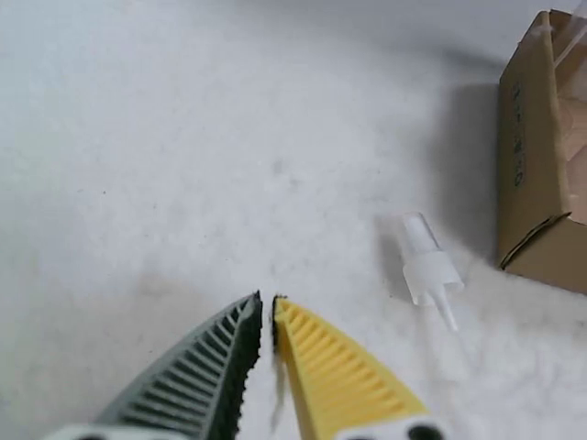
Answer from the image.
Q1. Depth reading at the spot at column 453, row 199 (mm)? Number only.
A1. 228

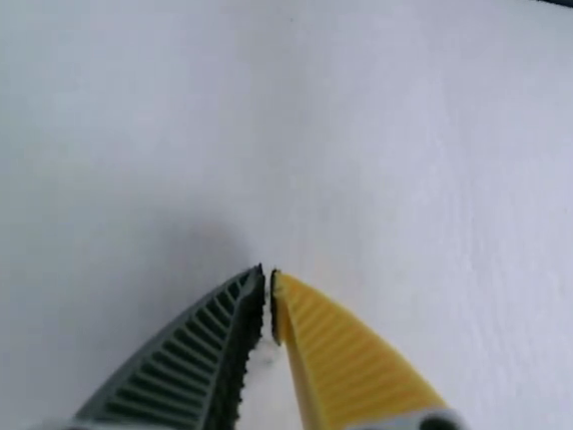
Q2. Depth reading at the spot at column 84, row 372 (mm)? Number only.
A2. 149

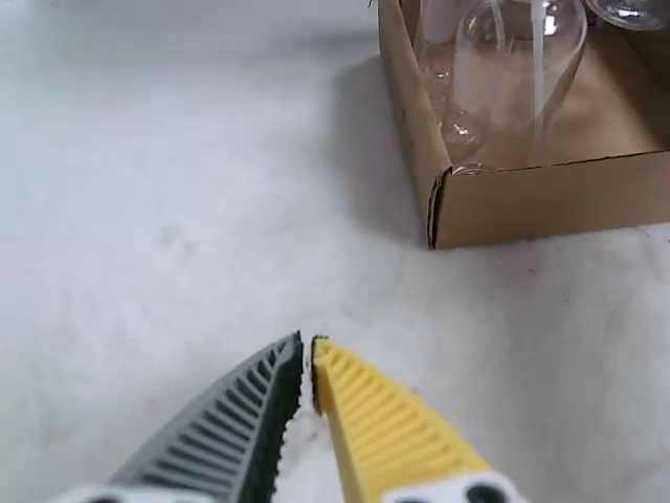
Q3. Depth reading at the spot at column 351, row 95 (mm)? Number only.
A3. 272

